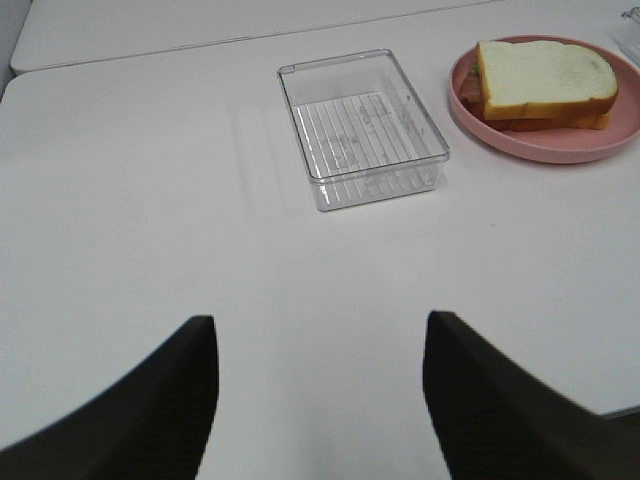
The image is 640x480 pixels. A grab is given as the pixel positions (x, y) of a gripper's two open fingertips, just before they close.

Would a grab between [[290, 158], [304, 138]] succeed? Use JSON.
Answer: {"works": false, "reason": "off_balance"}

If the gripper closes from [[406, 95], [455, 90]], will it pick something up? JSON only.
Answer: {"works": false, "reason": "finger_hits_object"}

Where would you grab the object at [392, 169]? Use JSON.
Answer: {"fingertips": [[385, 118], [435, 112]]}

